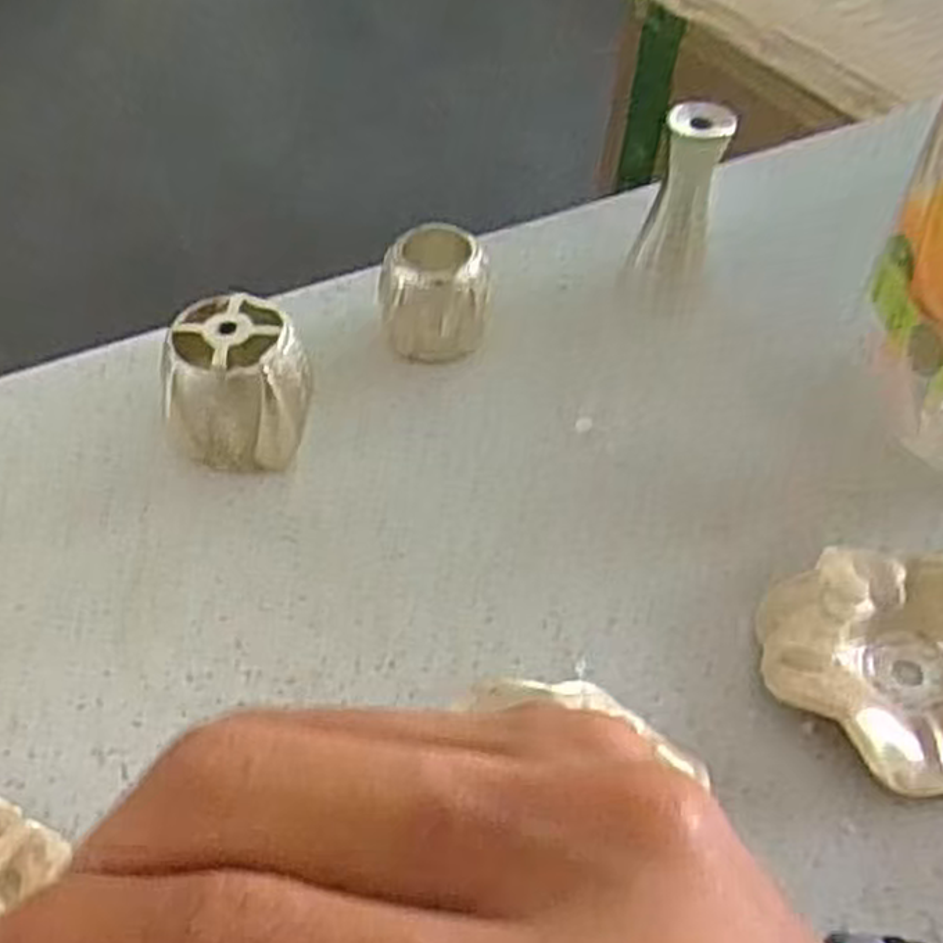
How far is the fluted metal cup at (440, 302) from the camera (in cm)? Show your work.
Edge pixels: (433, 222), (433, 364)
Physical size: about 4.2 cm
Size in the image = 364 - 222 = 142 px
Focal length: about 1060 px
Distance from the camera = focal length * physical size / size in the image = 1060 * 4.2 / 142 = 31.4 cm
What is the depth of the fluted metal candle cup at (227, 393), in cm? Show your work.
Edge pixels: (236, 291), (236, 473)
Physical size: about 5.0 cm
Size in the image = 473 - 291 = 182 px
Distance from the camera = focal length * physical size / size in the image = 1060 * 5.0 / 182 = 29.1 cm
